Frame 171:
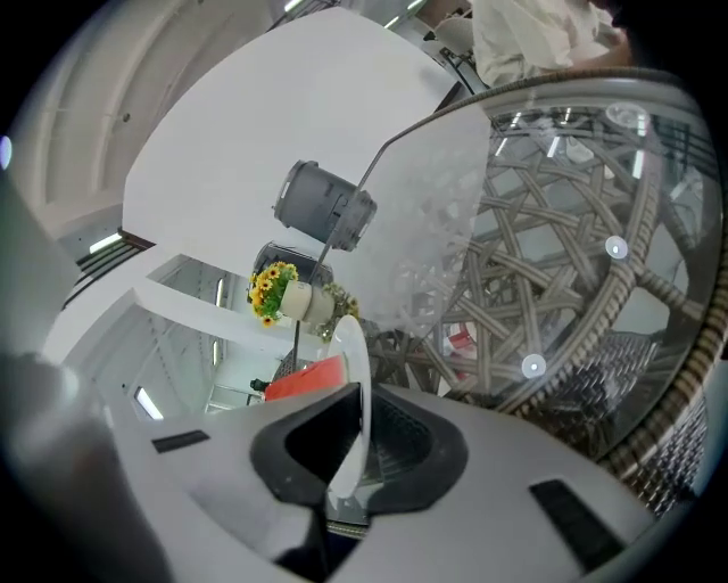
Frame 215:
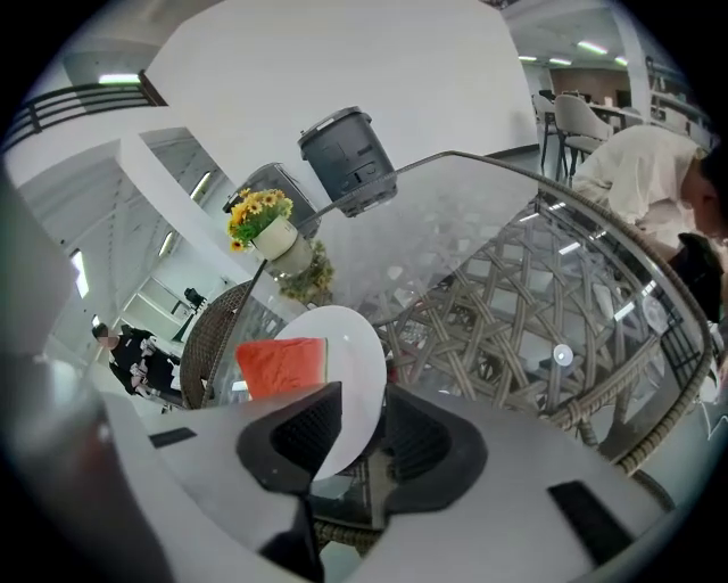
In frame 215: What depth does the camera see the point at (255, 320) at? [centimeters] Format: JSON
{"answer_cm": 27}

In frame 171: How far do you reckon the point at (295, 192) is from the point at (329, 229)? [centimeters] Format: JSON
{"answer_cm": 37}

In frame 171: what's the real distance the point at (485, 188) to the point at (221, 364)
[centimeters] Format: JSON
{"answer_cm": 572}

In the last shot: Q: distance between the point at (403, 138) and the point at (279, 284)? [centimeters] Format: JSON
{"answer_cm": 206}

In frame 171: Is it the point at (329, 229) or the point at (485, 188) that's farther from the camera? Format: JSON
{"answer": "point at (329, 229)"}

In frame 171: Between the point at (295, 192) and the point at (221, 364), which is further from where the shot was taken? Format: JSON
{"answer": "point at (221, 364)"}

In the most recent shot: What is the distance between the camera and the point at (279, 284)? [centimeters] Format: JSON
{"answer_cm": 31}

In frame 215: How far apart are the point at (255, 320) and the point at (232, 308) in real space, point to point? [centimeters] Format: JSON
{"answer_cm": 40}

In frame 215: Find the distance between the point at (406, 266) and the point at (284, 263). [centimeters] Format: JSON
{"answer_cm": 28}

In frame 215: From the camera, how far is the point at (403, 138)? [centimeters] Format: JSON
{"answer_cm": 142}

